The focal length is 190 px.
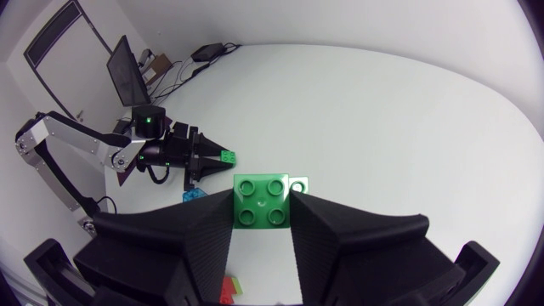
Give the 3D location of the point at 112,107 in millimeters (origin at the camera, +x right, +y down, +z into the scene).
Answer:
(-2091, -492, 2028)

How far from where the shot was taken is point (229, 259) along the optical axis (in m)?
0.29

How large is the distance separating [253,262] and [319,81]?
45.7 centimetres

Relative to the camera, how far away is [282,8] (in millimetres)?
596

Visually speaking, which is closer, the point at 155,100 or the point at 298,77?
the point at 298,77

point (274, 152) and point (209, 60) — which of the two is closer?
point (274, 152)

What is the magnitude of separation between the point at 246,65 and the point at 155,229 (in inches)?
30.67

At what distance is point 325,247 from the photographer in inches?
1.91

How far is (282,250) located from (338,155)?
0.633 ft

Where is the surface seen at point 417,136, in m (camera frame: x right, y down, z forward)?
(0.292, -0.013, 0.285)

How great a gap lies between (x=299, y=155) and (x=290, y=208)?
0.917 ft

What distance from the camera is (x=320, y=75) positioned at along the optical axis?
1.664 ft

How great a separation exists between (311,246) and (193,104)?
740 mm

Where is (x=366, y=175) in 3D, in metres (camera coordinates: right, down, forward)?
(0.173, 0.055, 0.293)

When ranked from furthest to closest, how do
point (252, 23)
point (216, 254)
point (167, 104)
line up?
point (167, 104) → point (252, 23) → point (216, 254)

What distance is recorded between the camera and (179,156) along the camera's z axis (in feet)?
1.16

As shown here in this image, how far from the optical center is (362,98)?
398 mm

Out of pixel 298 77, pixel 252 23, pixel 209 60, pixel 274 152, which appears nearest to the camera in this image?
pixel 274 152

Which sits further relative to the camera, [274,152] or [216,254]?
[274,152]

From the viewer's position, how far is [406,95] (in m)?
0.35

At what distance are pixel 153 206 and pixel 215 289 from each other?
497 millimetres

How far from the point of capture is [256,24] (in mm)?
753

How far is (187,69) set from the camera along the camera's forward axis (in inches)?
42.88
